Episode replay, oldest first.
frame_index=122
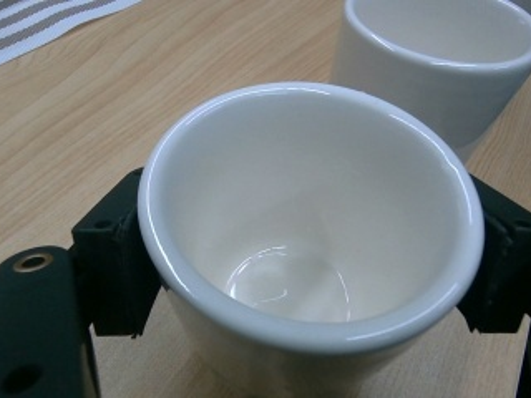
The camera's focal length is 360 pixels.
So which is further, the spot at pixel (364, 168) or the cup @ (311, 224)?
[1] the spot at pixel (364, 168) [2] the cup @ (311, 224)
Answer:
2
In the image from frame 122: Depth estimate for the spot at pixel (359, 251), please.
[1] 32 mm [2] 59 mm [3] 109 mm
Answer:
3
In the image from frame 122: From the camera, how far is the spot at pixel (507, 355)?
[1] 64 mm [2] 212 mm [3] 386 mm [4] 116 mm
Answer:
4
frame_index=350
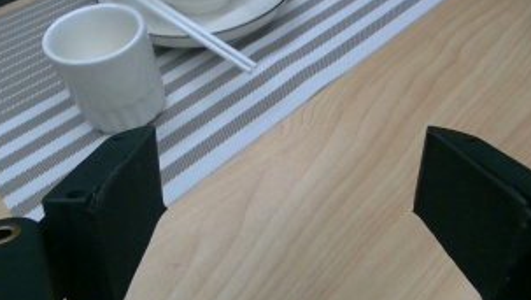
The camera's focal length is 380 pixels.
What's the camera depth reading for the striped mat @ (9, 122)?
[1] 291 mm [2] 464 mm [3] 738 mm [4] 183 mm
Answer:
1
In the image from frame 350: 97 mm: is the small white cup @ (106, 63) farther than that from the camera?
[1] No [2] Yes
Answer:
2
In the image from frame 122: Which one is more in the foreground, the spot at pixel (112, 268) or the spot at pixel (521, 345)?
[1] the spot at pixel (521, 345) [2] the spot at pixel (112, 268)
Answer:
2
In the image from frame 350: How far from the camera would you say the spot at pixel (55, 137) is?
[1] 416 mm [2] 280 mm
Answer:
2
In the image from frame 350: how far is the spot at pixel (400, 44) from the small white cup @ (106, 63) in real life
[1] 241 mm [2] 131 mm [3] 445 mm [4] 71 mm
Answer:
1
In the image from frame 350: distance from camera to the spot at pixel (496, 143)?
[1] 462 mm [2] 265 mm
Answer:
2
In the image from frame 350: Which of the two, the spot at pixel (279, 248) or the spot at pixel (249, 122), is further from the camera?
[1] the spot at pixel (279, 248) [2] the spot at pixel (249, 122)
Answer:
2
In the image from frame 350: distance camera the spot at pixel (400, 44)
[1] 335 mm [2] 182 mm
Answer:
1
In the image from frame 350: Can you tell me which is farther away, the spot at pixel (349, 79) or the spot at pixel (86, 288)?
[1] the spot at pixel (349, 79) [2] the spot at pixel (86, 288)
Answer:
1
